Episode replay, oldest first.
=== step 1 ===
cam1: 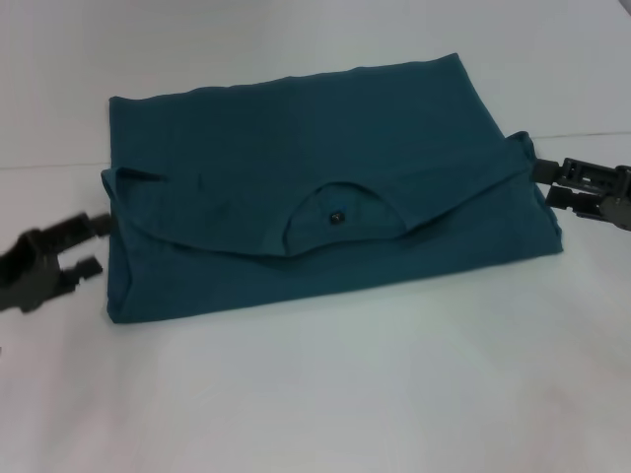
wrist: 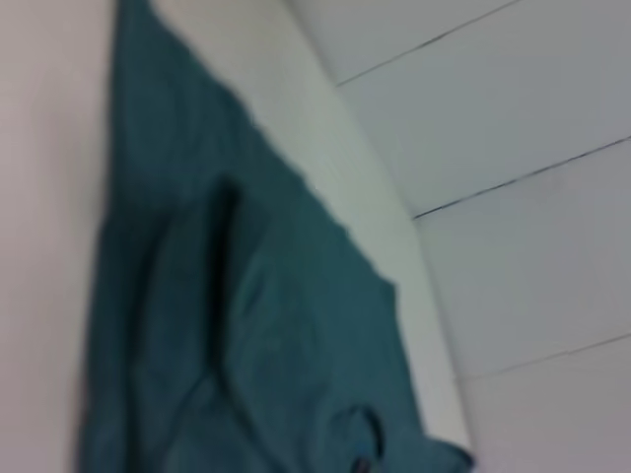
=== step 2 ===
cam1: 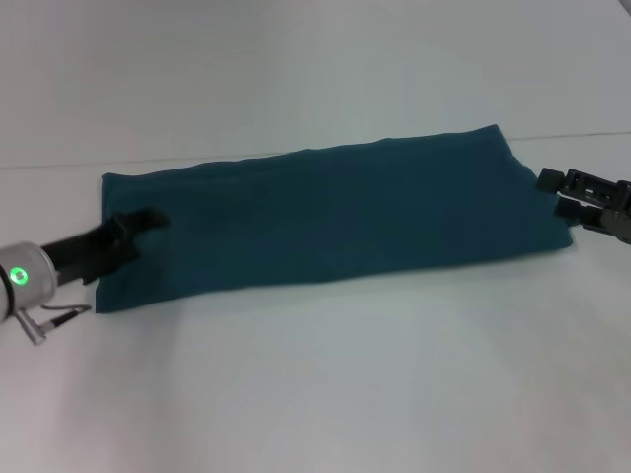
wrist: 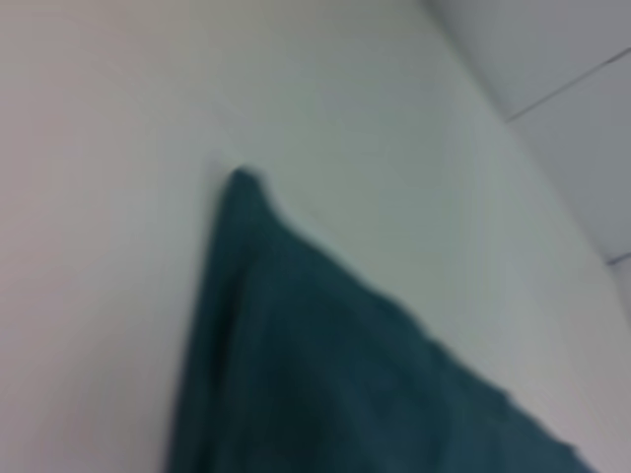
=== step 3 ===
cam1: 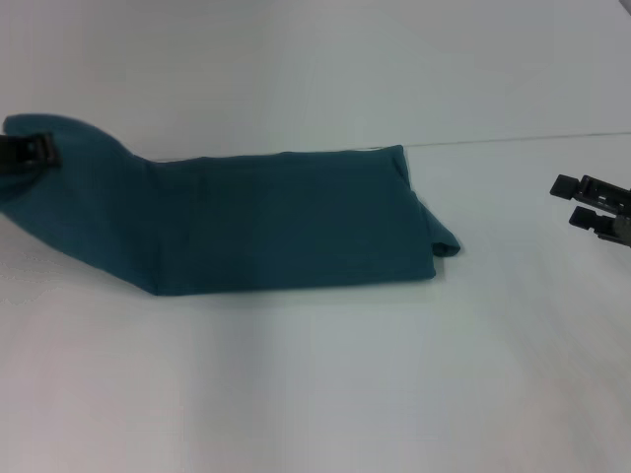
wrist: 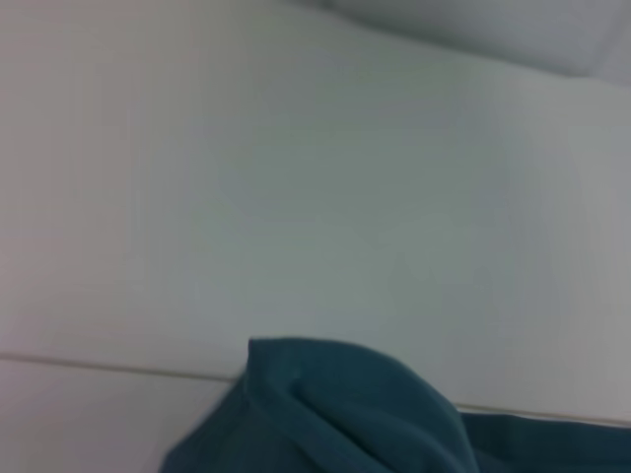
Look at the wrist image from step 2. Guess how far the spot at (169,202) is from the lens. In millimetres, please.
about 235mm
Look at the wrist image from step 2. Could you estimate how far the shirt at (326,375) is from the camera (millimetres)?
about 259mm
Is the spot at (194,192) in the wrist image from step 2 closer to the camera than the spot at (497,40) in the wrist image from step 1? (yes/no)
yes
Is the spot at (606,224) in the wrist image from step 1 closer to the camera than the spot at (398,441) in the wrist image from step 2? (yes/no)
no
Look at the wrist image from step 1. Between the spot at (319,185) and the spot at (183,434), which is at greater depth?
the spot at (319,185)
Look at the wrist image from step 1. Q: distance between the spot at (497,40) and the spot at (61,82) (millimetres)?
about 811mm
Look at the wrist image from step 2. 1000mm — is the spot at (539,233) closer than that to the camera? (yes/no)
yes
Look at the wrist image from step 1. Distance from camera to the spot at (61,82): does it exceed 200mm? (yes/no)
yes
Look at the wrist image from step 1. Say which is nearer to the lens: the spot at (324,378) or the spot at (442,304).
the spot at (324,378)
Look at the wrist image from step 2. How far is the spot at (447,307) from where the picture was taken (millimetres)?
about 397mm
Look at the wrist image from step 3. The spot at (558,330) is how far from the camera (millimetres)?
about 465mm
